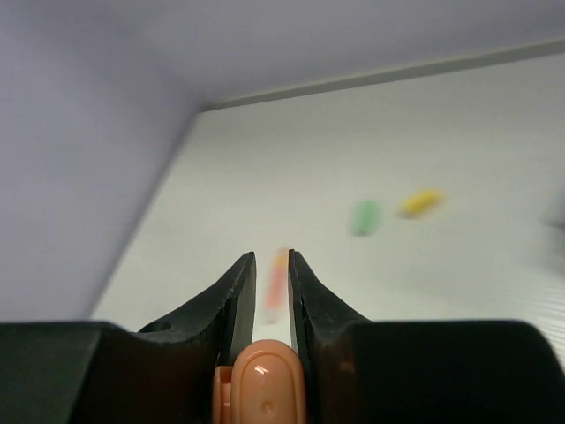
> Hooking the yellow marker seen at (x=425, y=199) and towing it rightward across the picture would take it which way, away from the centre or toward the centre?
Away from the centre.
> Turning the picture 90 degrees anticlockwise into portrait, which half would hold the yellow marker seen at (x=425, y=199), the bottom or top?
Top.
